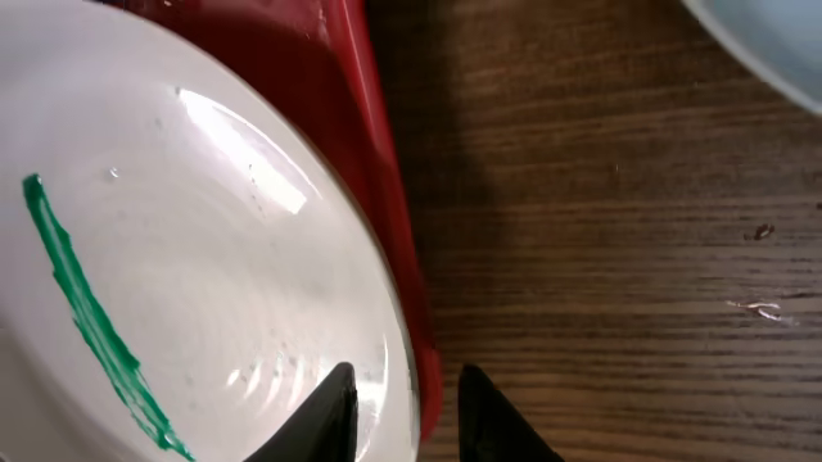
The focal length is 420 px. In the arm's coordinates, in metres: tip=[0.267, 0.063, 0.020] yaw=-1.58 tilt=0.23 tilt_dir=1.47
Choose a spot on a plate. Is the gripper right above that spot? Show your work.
Plate: at (193, 257)
Where the gripper would land: (432, 304)
Error right in the picture ~ -0.074 m
Error up in the picture ~ 0.011 m
Picture right, in the arm's axes = (cos(yaw), sin(yaw)) = (cos(-1.58), sin(-1.58)) = (-0.009, -1.000)
Picture up, in the arm's axes = (-sin(yaw), cos(yaw)) = (1.000, -0.009)
Move = error right * picture right + error up * picture up = -0.074 * (-0.009, -1.000) + 0.011 * (1.000, -0.009) = (0.012, 0.074) m
New position = tip + move = (0.267, 0.063) + (0.012, 0.074) = (0.279, 0.137) m
Length of the move = sqrt(0.012**2 + 0.074**2) = 0.075 m
Lined up (within 0.02 m)? 0.075 >= 0.02, so no
